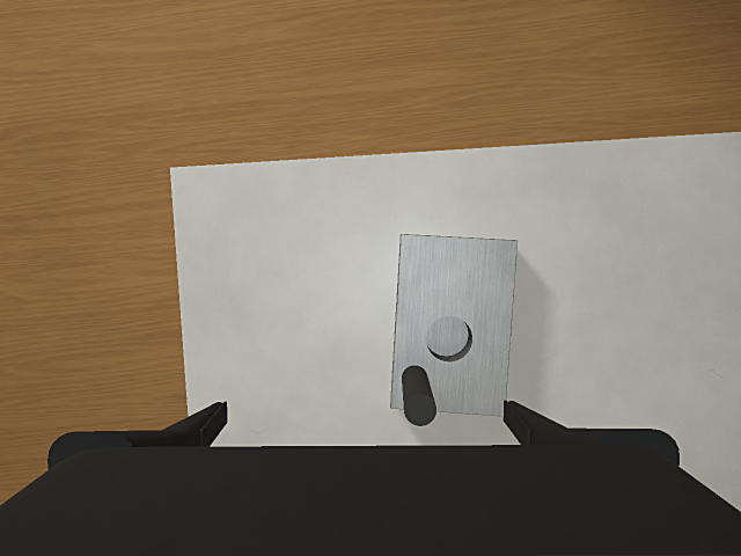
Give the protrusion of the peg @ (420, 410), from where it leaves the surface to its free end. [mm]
55
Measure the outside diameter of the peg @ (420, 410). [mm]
15
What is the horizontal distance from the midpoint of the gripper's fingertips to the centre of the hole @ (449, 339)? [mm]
42
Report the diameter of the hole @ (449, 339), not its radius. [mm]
27
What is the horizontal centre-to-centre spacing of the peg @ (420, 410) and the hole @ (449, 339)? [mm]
30
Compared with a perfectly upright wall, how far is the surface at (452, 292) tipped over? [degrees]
90
